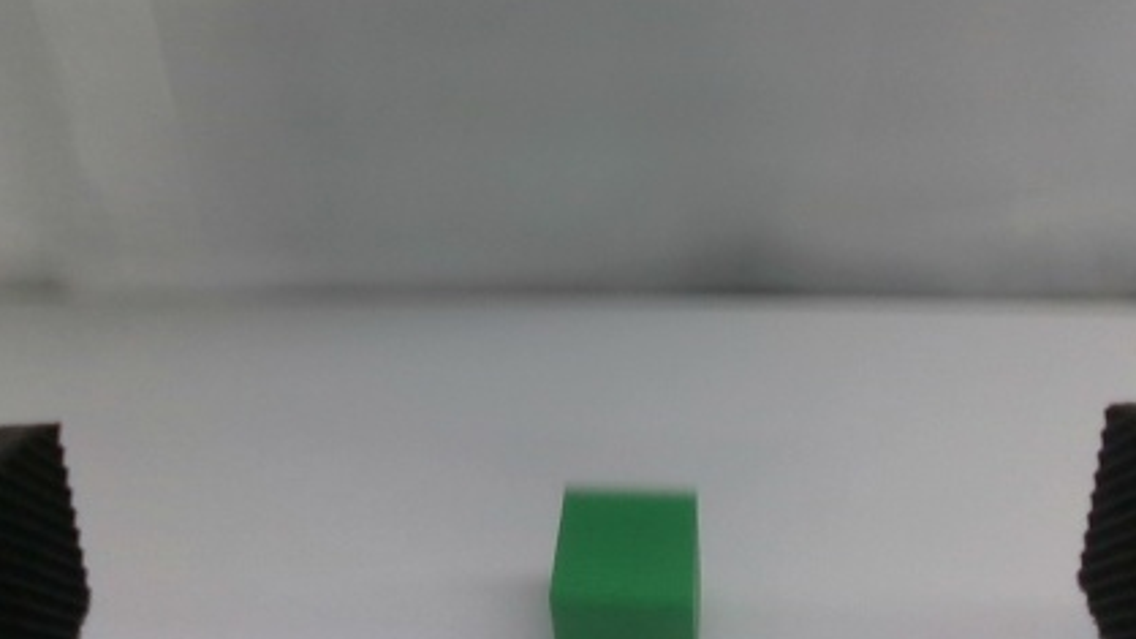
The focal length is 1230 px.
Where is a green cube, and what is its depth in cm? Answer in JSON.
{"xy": [629, 566], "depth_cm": 42.9}
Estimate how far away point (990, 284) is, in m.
0.65
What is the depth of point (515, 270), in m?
0.66
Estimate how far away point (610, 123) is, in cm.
60.0
